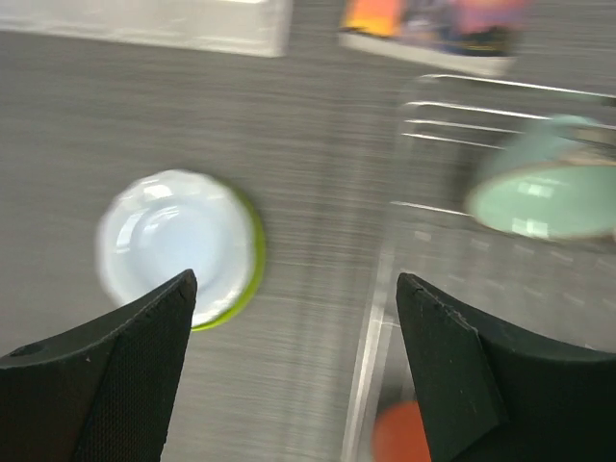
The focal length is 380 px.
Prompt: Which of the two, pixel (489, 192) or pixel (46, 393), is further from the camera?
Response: Pixel (489, 192)

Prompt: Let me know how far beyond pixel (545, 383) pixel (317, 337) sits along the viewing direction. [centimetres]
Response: 30.7 cm

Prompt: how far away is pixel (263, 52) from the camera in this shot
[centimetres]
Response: 36.7 cm

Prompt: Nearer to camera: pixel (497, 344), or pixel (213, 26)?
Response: Pixel (497, 344)

